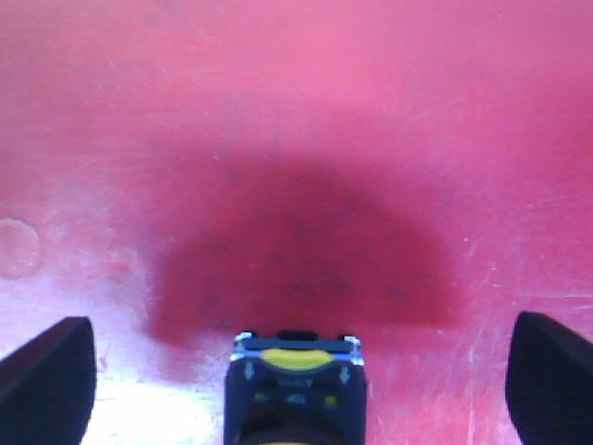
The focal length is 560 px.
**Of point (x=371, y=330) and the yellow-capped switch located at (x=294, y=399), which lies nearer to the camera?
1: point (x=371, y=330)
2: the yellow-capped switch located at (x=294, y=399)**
2: the yellow-capped switch located at (x=294, y=399)

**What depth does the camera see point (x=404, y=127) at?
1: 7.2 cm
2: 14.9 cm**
2: 14.9 cm

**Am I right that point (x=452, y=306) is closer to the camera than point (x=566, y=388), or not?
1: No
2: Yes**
1: No

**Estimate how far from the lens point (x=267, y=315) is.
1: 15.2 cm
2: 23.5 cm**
1: 15.2 cm

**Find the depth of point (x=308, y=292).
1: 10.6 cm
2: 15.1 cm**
2: 15.1 cm

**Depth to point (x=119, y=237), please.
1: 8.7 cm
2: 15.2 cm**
2: 15.2 cm

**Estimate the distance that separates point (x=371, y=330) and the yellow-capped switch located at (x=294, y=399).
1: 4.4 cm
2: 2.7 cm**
1: 4.4 cm

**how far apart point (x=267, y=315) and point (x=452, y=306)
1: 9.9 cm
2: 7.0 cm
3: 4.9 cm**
3: 4.9 cm

